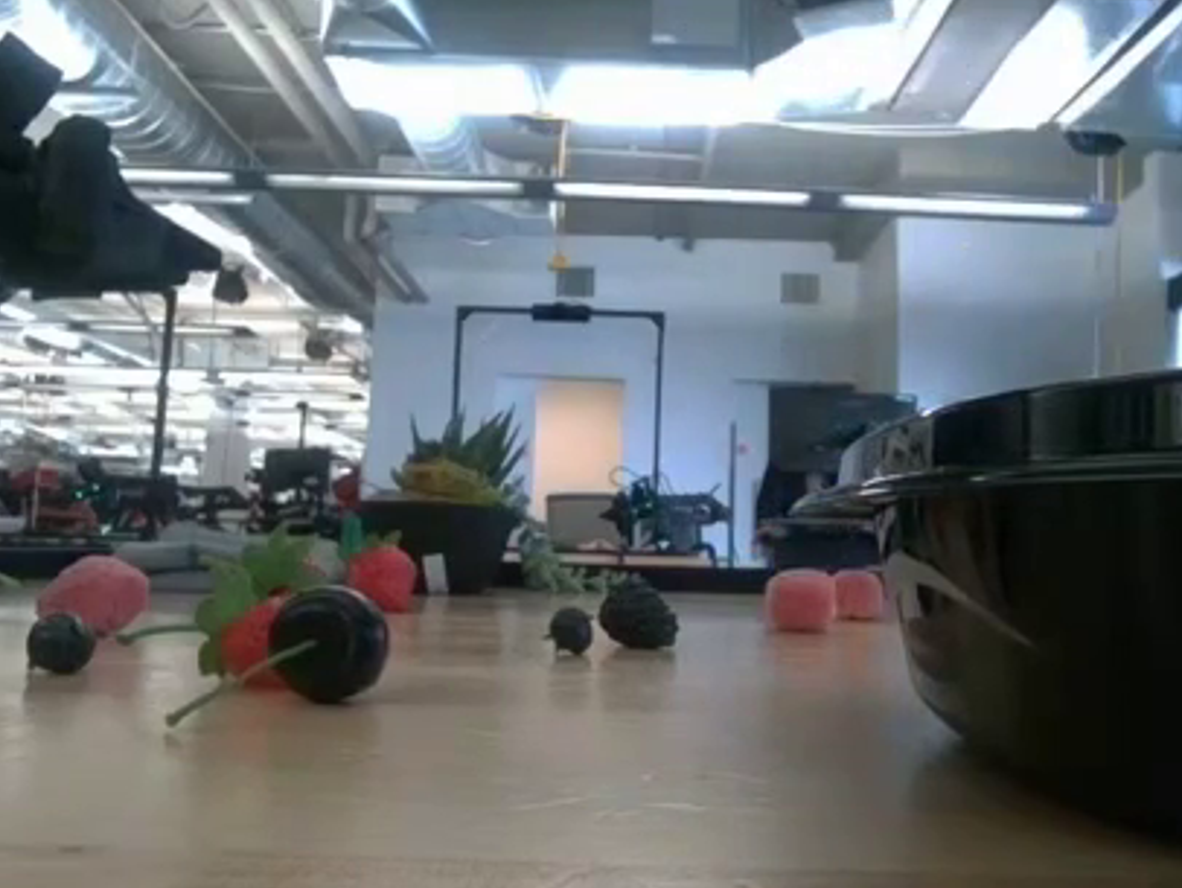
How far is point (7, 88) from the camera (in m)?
0.457
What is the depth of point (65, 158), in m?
0.413
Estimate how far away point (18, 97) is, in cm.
46.0
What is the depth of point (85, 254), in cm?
42.3
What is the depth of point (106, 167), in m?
0.424
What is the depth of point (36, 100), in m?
0.466
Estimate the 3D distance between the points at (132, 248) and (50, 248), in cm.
6.6
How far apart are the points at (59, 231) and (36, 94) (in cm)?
10.6
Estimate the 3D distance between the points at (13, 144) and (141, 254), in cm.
7.2
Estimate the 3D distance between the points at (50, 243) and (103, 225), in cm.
2.2
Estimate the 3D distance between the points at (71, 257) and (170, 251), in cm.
7.2
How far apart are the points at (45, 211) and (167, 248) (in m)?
0.089
